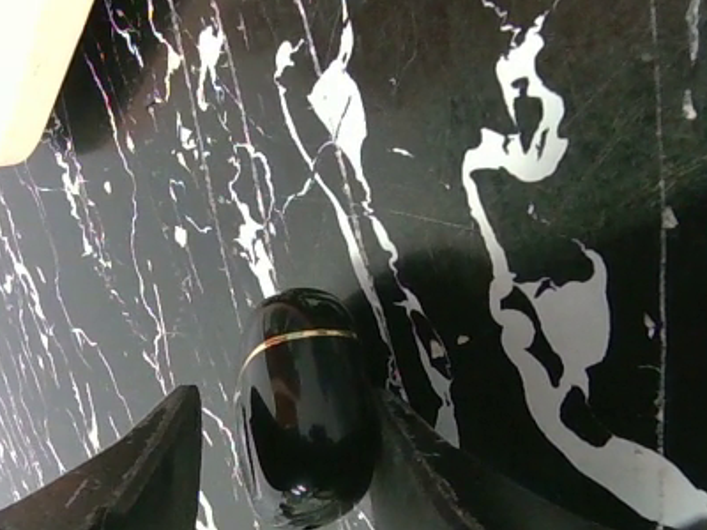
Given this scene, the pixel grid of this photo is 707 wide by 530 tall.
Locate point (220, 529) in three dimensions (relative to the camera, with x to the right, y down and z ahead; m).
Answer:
(-0.045, 0.090, 0.227)

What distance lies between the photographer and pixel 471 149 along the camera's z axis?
0.397 feet

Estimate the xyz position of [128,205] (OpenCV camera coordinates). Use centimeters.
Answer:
(-7.5, -2.0, 22.5)

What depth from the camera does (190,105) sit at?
0.183 m

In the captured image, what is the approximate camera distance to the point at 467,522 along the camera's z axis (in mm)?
78

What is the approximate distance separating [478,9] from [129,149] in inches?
5.29

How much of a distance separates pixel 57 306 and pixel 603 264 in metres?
0.260

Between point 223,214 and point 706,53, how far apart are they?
12.1 centimetres

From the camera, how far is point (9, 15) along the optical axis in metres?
0.189

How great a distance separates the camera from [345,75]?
139 millimetres

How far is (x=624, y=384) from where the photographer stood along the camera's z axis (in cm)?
10.9

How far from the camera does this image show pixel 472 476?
0.311 feet

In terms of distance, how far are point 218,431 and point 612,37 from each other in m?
0.160

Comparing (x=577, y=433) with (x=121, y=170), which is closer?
(x=577, y=433)

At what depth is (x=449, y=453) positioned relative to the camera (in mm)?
105

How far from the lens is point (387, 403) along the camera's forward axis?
132 mm

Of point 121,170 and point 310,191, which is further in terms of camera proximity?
point 121,170

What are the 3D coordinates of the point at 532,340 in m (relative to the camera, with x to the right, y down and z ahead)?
(0.030, 0.013, 0.120)

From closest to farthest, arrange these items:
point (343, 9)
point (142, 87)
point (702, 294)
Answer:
point (702, 294), point (343, 9), point (142, 87)

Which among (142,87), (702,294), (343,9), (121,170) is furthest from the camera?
(121,170)

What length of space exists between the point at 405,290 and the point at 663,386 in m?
0.051

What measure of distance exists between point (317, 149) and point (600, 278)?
6.6cm
